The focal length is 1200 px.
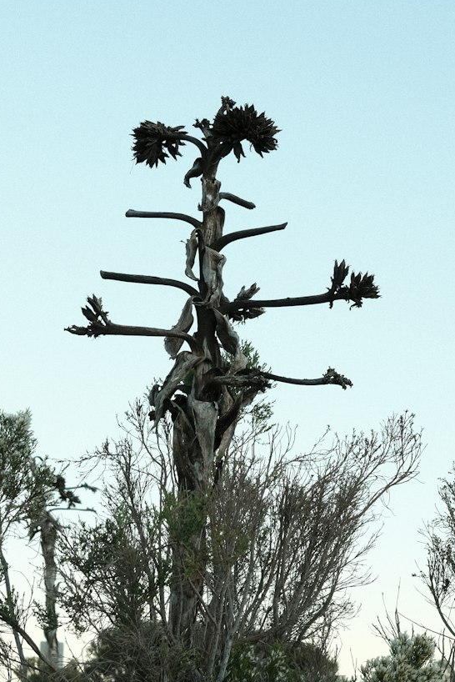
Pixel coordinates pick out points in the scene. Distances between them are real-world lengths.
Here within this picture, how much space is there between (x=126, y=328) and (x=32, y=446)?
14.7 feet

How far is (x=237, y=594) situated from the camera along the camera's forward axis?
1042cm

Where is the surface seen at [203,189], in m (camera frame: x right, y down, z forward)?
(-0.25, -1.60, 12.66)

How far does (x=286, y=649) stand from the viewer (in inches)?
445

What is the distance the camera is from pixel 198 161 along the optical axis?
41.7ft

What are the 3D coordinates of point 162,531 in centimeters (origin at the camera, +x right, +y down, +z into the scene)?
(-55, 159, 1005)

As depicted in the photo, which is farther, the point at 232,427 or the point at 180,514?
the point at 232,427

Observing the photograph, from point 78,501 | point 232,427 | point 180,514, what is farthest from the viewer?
point 78,501

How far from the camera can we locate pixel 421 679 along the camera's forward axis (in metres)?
10.9

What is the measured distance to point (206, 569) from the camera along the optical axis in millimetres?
10170

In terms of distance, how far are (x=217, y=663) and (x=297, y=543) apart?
217cm

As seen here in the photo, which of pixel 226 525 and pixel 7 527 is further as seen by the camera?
pixel 7 527

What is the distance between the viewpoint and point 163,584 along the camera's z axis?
9925 millimetres

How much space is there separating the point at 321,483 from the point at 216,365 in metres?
1.82

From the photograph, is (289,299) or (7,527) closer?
(289,299)

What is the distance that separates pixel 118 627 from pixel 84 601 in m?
0.58

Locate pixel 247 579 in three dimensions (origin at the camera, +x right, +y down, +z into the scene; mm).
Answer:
(172, 2112, 10641)

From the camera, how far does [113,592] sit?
33.2 feet

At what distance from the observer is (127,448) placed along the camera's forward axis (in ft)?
36.0

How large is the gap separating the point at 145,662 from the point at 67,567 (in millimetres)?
1273

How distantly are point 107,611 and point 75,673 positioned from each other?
1.72 meters

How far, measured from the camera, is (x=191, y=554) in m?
9.96

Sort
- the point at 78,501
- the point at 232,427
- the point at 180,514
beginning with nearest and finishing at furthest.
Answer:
1. the point at 180,514
2. the point at 232,427
3. the point at 78,501
